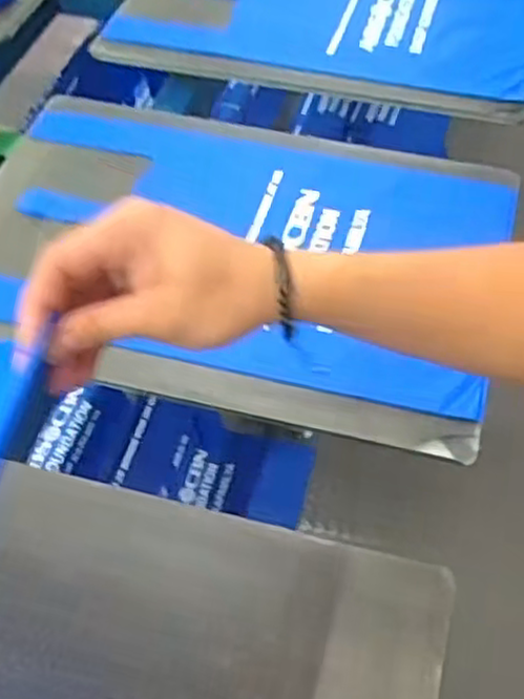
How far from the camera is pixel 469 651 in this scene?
0.95m

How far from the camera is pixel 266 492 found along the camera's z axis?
63.74 inches

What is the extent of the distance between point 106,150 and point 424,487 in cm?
57.8

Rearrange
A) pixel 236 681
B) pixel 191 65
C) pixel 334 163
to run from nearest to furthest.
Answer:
pixel 236 681 < pixel 334 163 < pixel 191 65

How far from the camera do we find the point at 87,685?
586 millimetres

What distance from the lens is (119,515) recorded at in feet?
2.16

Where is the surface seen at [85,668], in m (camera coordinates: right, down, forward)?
(-0.139, 0.254, 0.596)

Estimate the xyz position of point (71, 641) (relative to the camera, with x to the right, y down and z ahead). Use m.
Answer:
(-0.152, 0.238, 0.609)

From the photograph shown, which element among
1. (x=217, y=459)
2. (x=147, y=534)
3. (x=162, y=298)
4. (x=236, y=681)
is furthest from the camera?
(x=217, y=459)

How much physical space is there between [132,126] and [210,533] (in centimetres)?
55.1

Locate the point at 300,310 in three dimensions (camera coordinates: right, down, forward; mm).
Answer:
(21, -20, 390)

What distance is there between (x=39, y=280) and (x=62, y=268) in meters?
0.01

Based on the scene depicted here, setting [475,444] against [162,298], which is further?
[475,444]

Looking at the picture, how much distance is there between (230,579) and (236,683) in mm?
83

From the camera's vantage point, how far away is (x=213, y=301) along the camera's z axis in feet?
1.20

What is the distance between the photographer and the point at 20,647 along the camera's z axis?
603 millimetres

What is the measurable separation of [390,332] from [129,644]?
1.192ft

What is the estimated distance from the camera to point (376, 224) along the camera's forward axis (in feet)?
3.14

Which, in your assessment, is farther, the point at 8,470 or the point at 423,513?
the point at 423,513

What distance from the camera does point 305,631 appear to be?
22.94 inches

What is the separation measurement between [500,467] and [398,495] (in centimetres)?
13.4

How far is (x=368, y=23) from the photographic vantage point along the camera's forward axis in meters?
1.09

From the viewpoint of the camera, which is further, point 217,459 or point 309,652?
point 217,459
